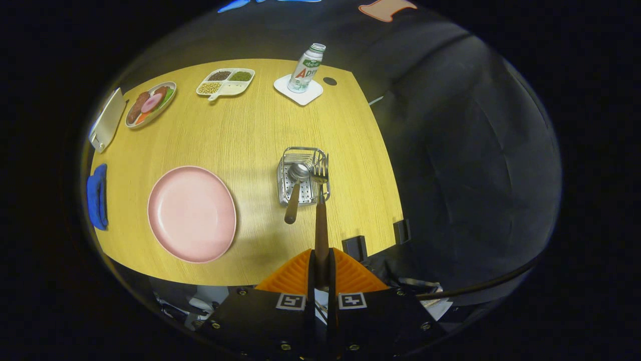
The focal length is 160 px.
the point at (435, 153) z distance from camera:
58.7 cm.
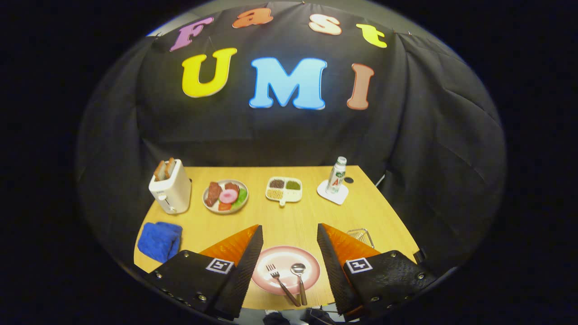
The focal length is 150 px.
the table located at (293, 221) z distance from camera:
51.6 cm.
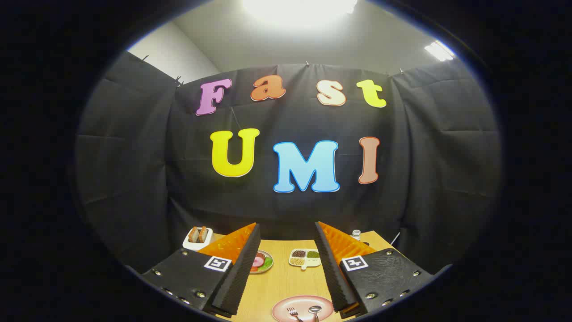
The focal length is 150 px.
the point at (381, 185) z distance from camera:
77.6 cm.
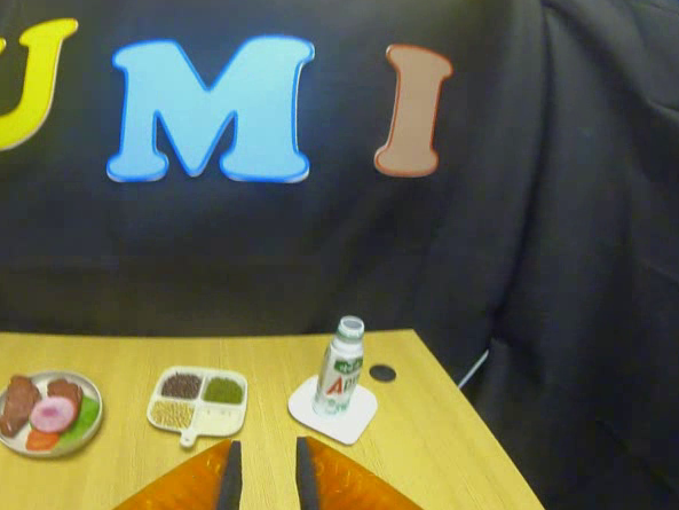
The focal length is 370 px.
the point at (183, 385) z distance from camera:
57.5 cm.
